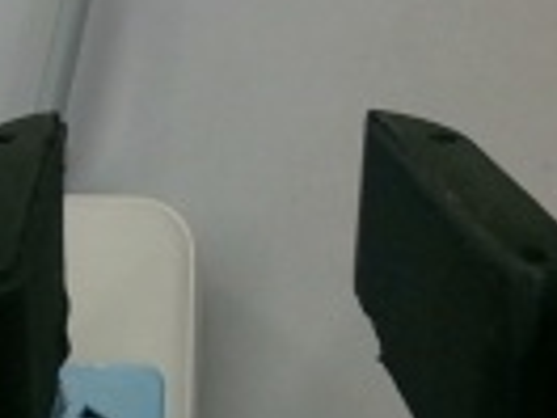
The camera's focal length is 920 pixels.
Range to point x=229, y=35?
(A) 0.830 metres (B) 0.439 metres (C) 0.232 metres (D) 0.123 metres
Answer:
C
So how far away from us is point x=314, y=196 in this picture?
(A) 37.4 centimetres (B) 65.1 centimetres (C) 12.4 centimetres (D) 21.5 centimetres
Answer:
D
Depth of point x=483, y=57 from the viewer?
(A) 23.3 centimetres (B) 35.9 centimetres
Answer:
A
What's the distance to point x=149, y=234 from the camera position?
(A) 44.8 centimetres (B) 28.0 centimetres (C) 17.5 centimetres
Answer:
C
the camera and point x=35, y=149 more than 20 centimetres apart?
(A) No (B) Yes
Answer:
A
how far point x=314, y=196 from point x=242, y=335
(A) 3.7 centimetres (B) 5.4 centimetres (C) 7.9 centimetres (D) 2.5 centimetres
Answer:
A
